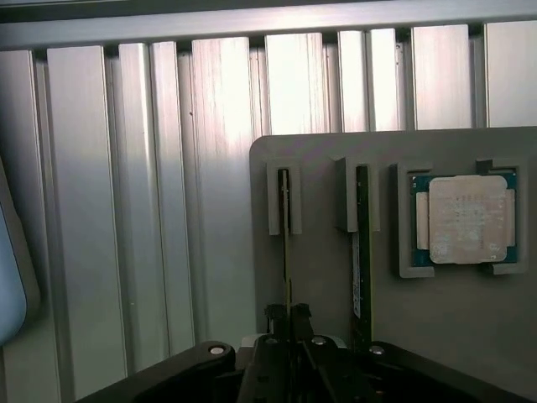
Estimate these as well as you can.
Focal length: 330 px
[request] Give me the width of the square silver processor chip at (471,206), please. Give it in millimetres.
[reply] Around 41 millimetres, I'd say.
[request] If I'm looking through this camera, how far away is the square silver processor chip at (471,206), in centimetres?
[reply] 16.0 centimetres.
